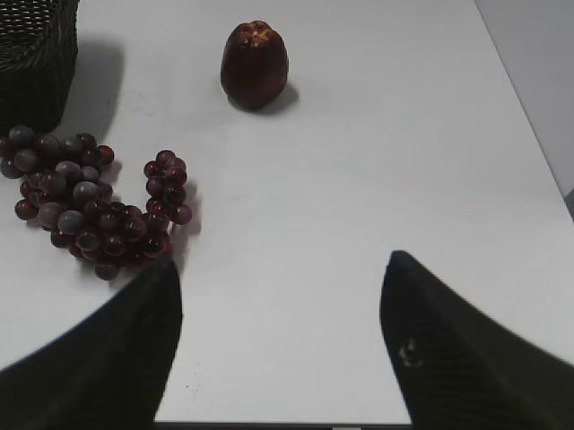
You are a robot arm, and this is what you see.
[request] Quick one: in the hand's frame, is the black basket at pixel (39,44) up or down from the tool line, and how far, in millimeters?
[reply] 34 millimeters up
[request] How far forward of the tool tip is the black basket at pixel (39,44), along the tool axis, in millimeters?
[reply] 340 millimeters
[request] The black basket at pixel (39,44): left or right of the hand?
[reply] left
